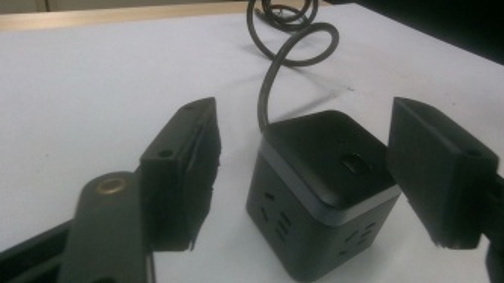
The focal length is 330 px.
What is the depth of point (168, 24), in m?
0.393
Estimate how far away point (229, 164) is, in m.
0.220
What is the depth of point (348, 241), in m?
0.155
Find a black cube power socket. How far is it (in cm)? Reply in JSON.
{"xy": [324, 189], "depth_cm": 13.6}
